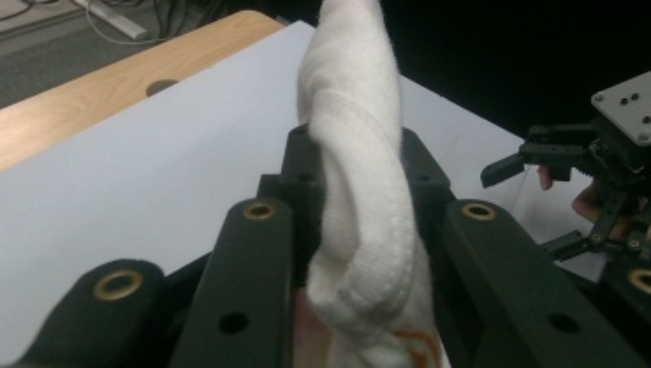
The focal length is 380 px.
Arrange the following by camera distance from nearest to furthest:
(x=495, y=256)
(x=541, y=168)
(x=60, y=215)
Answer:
(x=495, y=256), (x=60, y=215), (x=541, y=168)

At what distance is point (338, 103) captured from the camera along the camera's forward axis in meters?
0.093

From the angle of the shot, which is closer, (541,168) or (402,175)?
(402,175)

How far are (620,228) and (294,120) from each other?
32.0 centimetres

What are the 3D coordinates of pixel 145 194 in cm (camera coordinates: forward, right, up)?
(33.7, -16.0, -0.9)

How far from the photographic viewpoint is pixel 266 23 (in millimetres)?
631

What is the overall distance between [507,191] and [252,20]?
18.42 inches

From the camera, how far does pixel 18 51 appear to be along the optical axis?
1.420m

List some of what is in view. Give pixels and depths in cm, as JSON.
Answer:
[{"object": "folded cloth", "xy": [363, 199], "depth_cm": 8.0}]

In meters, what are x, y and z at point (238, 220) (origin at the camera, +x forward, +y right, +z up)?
(0.077, -0.018, -0.007)

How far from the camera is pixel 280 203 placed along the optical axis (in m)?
0.083

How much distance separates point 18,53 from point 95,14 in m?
0.379

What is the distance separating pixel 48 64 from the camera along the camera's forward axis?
1.411 metres

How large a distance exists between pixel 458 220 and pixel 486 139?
462 millimetres

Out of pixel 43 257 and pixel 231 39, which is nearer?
pixel 43 257

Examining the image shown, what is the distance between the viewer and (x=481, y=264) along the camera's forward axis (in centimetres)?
6.5

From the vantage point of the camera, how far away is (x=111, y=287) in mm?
61

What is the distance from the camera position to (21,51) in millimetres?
1423
